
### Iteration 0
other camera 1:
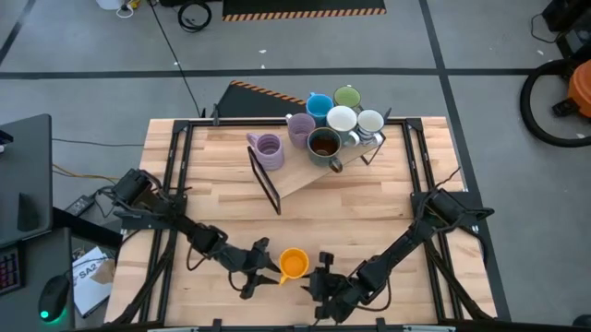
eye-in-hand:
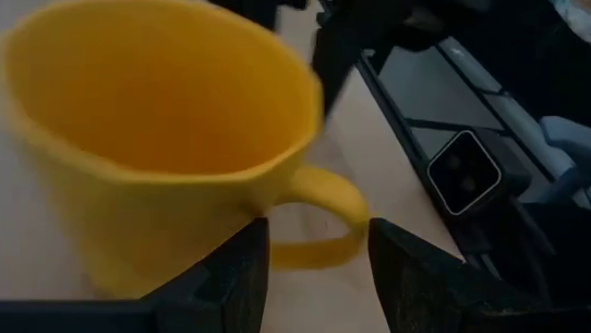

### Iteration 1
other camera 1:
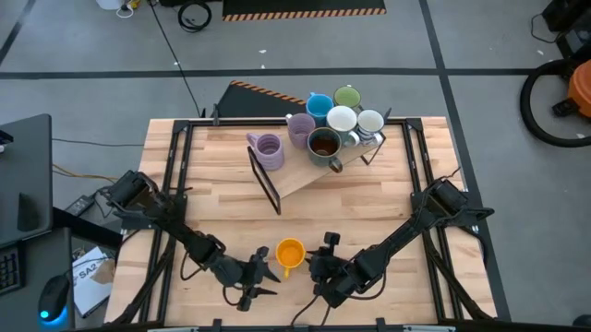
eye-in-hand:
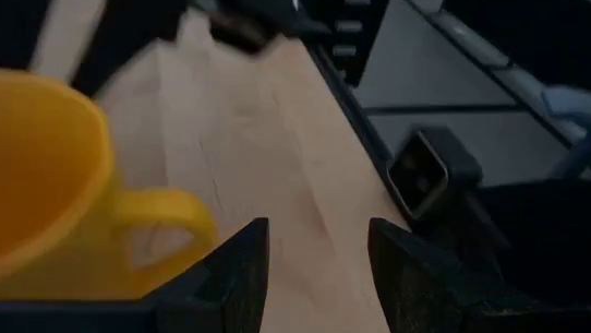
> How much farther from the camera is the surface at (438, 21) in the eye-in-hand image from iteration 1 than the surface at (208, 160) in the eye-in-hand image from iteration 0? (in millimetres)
2662 mm.
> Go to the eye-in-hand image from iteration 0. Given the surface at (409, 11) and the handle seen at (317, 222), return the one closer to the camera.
The surface at (409, 11).
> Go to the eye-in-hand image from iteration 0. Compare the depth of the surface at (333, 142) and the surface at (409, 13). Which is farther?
The surface at (333, 142).
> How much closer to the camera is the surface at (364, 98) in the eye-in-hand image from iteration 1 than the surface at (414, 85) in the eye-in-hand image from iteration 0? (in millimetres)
362 mm.
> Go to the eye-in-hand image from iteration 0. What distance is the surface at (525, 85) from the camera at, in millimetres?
Roughly 2278 mm.
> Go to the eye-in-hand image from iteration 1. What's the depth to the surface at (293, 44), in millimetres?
Roughly 382 mm.
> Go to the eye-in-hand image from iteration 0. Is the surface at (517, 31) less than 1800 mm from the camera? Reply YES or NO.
NO.
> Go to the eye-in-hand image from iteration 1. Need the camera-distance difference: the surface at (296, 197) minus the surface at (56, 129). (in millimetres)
Roughly 115 mm.
